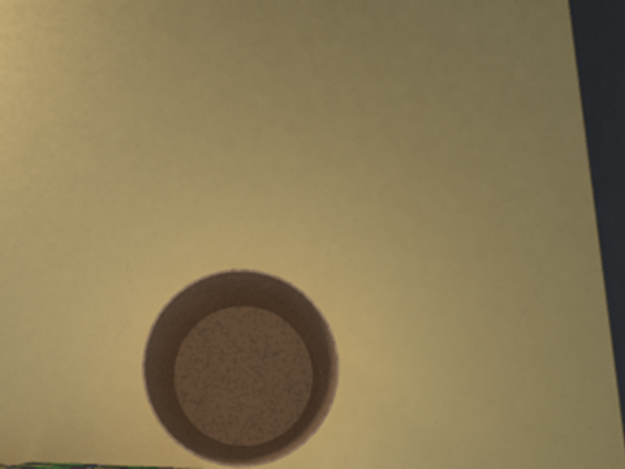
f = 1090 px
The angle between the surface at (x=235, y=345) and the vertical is 90°.
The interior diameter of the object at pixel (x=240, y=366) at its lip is 0.134 m.
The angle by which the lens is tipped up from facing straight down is 10°.
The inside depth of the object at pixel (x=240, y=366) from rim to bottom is 0.151 m.
